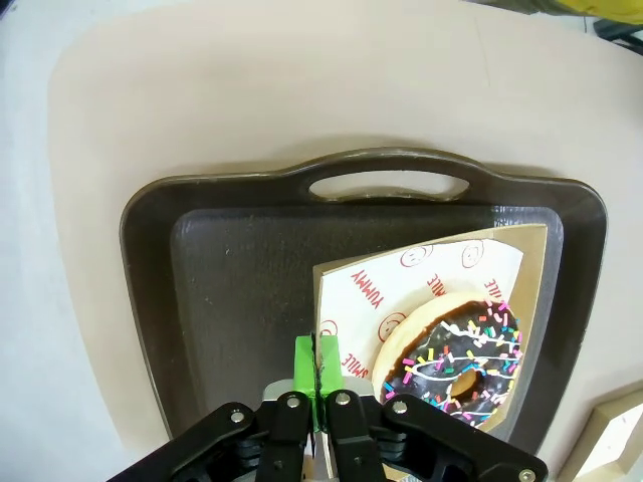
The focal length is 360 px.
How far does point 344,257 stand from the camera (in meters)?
0.210

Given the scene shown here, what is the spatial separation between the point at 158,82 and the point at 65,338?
7.82 inches

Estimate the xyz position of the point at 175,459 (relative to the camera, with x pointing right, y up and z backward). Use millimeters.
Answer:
(-37, -54, -76)

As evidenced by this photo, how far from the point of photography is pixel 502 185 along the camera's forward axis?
0.181 m

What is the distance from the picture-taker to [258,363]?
0.226 m

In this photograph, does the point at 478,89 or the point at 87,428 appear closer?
the point at 478,89

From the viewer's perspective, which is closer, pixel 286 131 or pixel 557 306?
pixel 286 131

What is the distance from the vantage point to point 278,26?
174 mm

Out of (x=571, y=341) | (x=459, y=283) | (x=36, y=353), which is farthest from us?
(x=36, y=353)

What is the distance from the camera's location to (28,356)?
0.752ft

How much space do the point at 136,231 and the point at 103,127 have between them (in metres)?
0.070

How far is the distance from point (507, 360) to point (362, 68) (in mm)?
175

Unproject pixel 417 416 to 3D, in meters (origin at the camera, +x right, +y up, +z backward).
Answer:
(0.028, -0.049, -0.095)

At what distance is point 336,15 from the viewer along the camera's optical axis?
0.173 metres

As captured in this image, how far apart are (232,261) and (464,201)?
13.9 cm

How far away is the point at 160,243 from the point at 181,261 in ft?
0.056

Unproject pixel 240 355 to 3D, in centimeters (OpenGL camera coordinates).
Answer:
(-5.2, -7.1, -22.5)

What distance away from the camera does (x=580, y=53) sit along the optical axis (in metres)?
0.175

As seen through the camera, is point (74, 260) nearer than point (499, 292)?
No

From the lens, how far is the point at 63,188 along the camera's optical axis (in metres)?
0.194

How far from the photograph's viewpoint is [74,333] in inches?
8.78

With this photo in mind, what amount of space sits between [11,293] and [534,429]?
436 mm

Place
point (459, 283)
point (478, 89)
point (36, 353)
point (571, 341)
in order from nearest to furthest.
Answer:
point (459, 283), point (478, 89), point (571, 341), point (36, 353)
